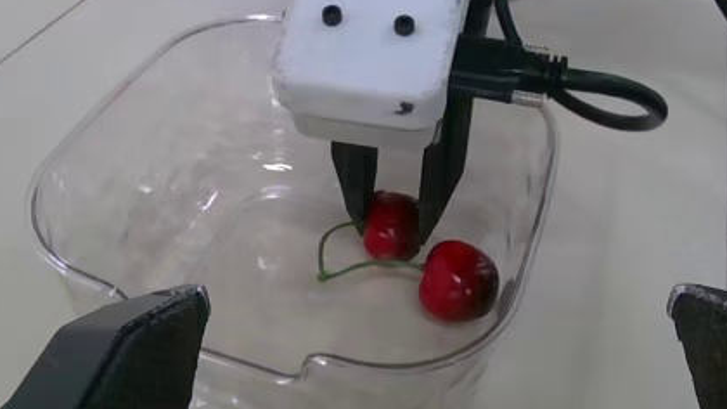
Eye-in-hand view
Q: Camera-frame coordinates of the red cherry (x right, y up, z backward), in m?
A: (0.030, -0.010, -0.252)
